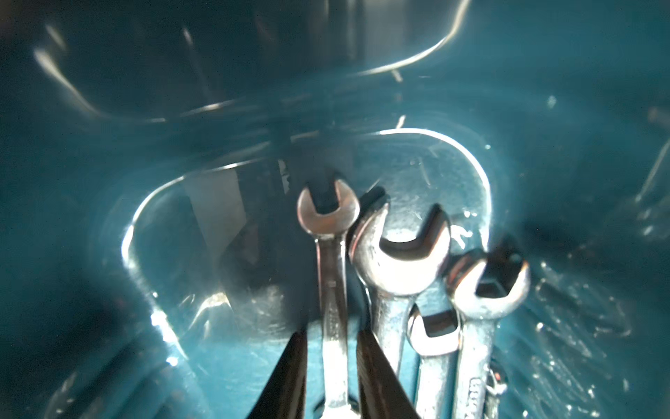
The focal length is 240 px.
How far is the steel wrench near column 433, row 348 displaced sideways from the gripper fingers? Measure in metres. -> Right by 0.040 m.
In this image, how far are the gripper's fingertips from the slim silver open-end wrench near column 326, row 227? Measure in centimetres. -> 5.0 cm.
